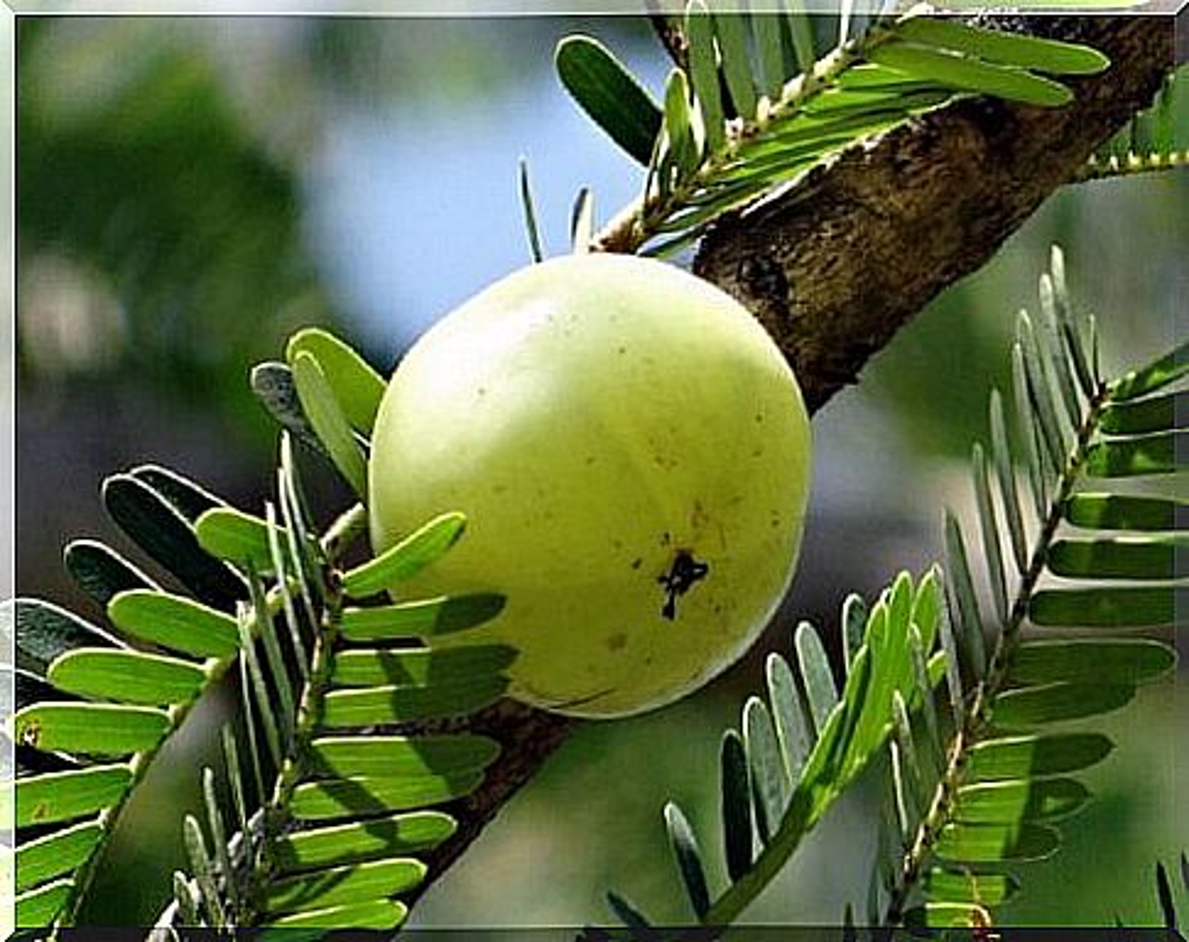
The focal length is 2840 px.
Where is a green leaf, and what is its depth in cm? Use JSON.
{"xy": [1003, 47], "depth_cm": 19.8}
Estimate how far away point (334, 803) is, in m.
0.187
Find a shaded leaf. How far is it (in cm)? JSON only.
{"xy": [378, 796], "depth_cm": 18.9}
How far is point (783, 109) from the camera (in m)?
0.207
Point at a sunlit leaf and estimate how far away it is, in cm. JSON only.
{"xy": [128, 678], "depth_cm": 19.0}
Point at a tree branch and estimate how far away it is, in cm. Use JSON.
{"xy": [876, 261], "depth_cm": 21.8}
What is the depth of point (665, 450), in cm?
17.9
